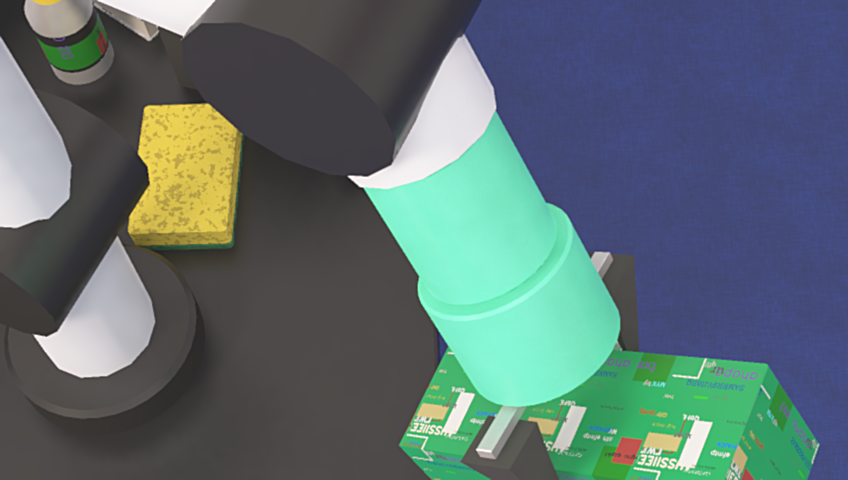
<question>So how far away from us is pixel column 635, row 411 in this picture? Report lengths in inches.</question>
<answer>Close to 30.6 inches.</answer>
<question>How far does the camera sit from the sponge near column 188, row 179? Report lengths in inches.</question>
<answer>43.4 inches from the camera.</answer>
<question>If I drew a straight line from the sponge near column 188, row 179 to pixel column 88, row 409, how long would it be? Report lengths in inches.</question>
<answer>The distance is about 7.2 inches.</answer>
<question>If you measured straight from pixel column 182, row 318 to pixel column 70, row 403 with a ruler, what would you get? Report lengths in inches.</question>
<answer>About 3.5 inches.</answer>
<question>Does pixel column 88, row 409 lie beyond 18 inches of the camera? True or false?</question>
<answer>True</answer>
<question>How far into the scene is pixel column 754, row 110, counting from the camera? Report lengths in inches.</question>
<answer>The depth is 76.1 inches.</answer>
